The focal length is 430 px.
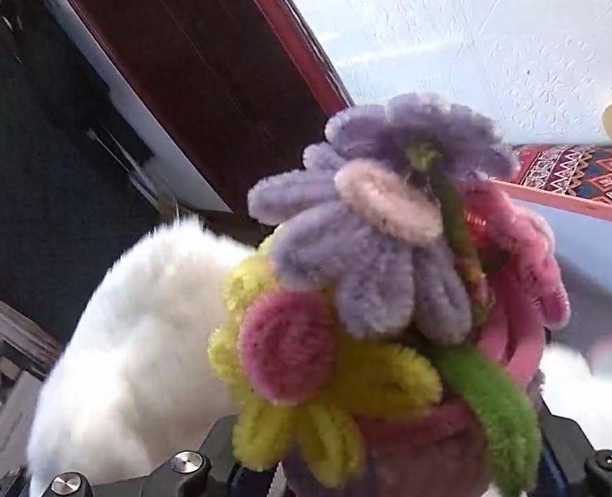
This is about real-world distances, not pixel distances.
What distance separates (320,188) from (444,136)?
0.079 ft

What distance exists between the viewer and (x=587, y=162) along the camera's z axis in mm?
415

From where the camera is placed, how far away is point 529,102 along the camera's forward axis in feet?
1.635

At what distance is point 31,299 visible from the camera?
1.730 meters

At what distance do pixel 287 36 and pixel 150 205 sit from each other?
159.0cm

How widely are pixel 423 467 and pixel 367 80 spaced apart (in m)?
0.689

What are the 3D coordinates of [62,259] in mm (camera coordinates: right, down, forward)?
(-1161, 42, 1811)

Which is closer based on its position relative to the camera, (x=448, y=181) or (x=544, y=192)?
(x=448, y=181)

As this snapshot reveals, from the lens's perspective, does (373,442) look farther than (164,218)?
No

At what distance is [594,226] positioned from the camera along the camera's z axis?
226 millimetres

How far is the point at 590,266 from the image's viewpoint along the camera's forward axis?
0.817 feet

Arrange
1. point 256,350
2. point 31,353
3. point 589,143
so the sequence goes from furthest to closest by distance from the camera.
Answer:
1. point 31,353
2. point 589,143
3. point 256,350

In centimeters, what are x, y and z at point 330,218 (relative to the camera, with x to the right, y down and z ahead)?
(0.4, -0.5, 6.7)

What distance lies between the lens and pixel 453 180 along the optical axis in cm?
7.4

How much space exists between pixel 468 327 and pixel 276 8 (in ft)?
2.385

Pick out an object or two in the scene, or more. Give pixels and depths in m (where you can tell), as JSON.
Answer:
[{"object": "slipper", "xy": [131, 360]}, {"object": "pipe-cleaner flower pot", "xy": [384, 331], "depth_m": 0.064}]

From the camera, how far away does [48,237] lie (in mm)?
1739

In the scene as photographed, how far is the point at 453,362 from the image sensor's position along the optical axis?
68mm
